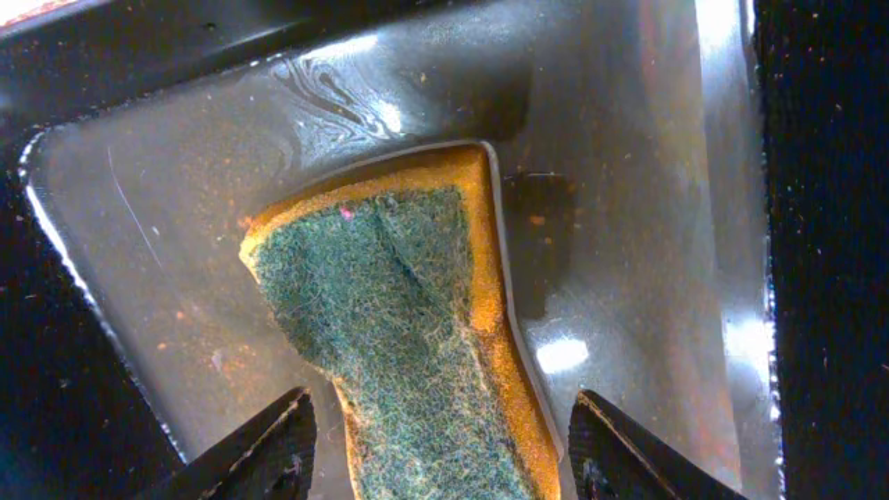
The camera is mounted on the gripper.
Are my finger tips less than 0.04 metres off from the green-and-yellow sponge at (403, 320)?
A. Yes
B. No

A

